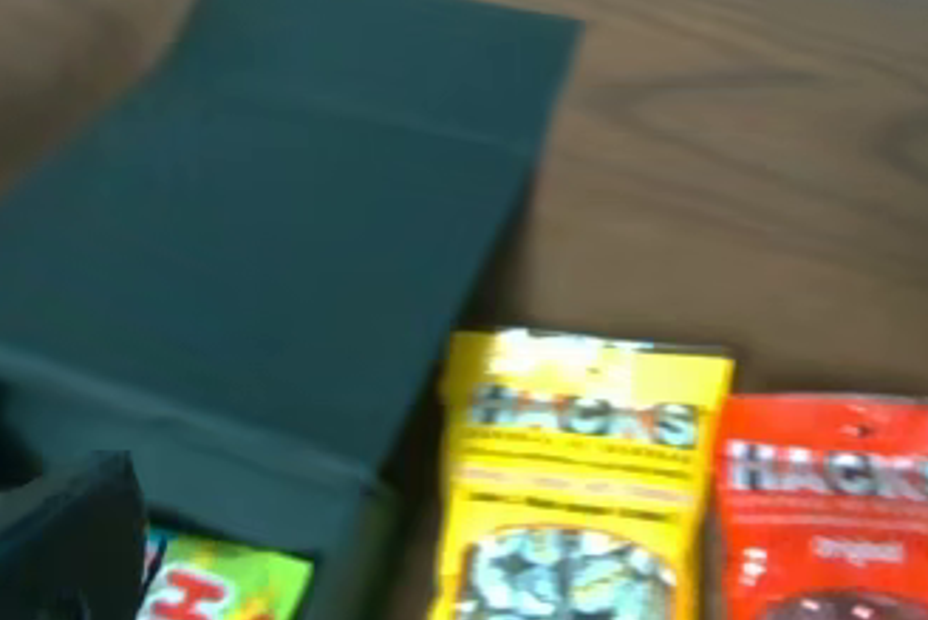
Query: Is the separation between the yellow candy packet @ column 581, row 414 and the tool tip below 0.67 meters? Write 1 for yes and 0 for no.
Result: 1
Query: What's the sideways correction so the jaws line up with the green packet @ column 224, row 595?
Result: I'd say 0.134 meters left.
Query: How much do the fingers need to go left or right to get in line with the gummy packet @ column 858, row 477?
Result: Roughly 0.105 meters right.
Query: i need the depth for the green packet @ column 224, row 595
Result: About 0.345 meters.
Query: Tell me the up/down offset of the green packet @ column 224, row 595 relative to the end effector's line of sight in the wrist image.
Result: Looks like 0.213 meters down.
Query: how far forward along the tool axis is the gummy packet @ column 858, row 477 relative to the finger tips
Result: The gummy packet @ column 858, row 477: 0.198 meters.
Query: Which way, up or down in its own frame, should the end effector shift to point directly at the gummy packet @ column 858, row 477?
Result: Shift down.
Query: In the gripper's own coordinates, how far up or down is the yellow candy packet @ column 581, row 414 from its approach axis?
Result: Move 0.161 meters down.
